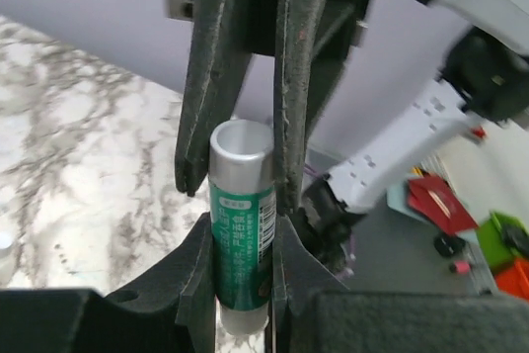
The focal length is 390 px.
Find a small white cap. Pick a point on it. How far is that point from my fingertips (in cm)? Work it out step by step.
Where the fingertips would meet: pixel (247, 223), depth ≈ 14.9 cm
Small white cap: pixel (1, 240), depth ≈ 40.0 cm
Ahead = object depth − fingertip depth = 40.0 − 14.9 = 25.1 cm
Right of the fingertips ≈ -26.8 cm
Down from the fingertips ≈ 5.1 cm
Straight-line distance = √(ahead² + right² + down²) = √(25.1² + (-26.8)² + 5.1²) = 37.1 cm
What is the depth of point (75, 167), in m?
0.523
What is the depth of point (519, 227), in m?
2.223
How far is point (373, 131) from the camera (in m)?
0.860
